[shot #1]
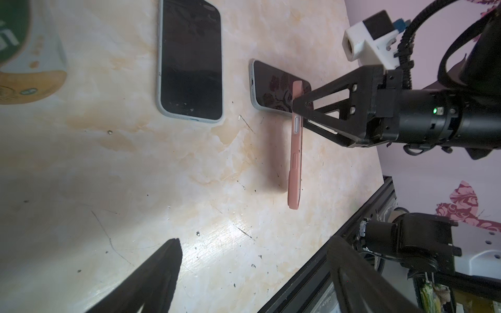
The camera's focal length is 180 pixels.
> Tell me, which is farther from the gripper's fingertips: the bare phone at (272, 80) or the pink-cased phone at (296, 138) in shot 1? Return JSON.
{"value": "bare phone"}
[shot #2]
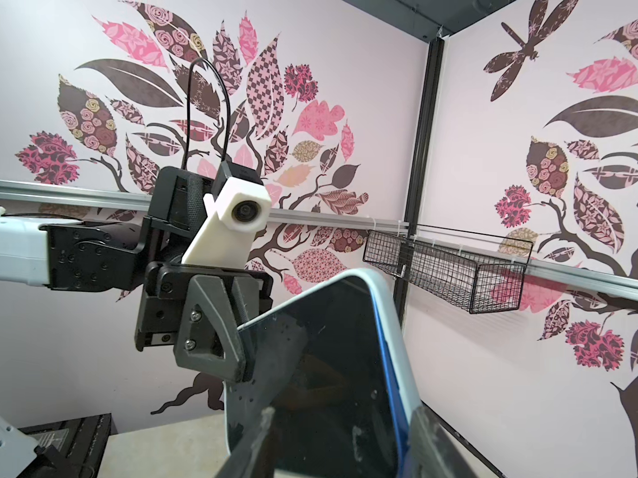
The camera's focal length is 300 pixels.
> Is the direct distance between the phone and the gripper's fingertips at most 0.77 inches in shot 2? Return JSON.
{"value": false}
